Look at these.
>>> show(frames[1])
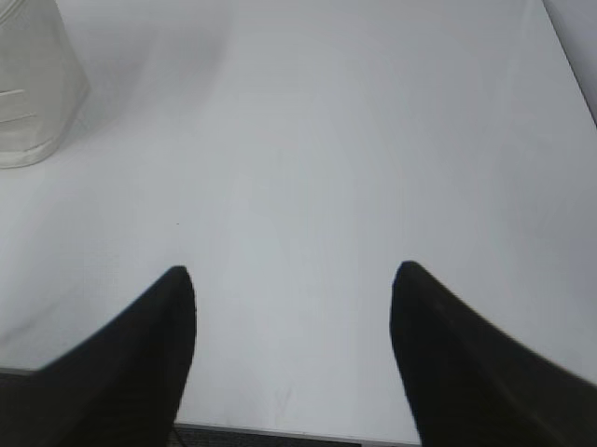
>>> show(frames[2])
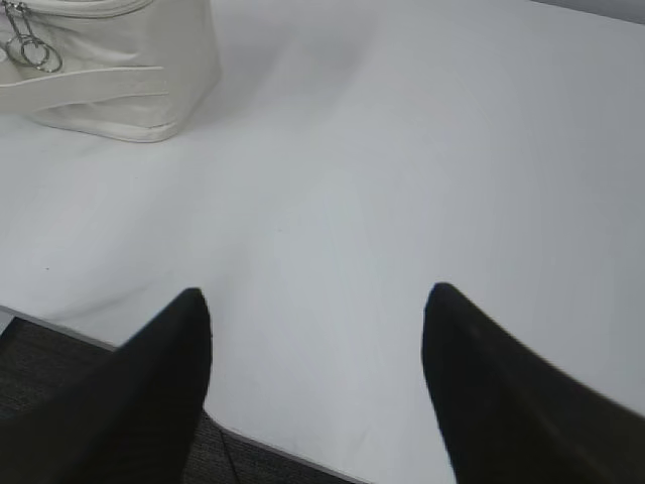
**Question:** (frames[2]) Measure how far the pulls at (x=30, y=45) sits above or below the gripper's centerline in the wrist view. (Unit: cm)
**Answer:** up: 3.9 cm

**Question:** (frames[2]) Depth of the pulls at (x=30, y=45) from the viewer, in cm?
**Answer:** 38.7 cm

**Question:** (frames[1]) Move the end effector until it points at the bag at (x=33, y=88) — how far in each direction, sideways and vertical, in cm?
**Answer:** left: 21.1 cm / up: 0.4 cm

